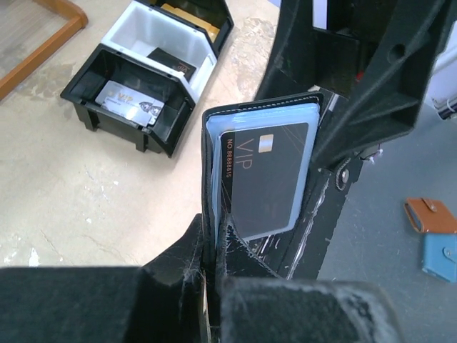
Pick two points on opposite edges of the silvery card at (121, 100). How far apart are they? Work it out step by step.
True size ~ 10.9 cm
Endpoints: (101, 91), (157, 117)
Size in the image = sqrt((157 - 101)**2 + (117 - 91)**2) = 62 px
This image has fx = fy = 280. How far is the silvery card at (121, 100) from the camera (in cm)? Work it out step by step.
Distance from the camera = focal length * true size / size in the image = 280 * 10.9 / 62 = 49.2 cm
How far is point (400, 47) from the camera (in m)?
0.147
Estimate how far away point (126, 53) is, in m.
0.458
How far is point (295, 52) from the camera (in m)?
0.215
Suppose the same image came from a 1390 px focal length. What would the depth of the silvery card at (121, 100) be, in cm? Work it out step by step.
Distance from the camera = focal length * true size / size in the image = 1390 * 10.9 / 62 = 244.4 cm
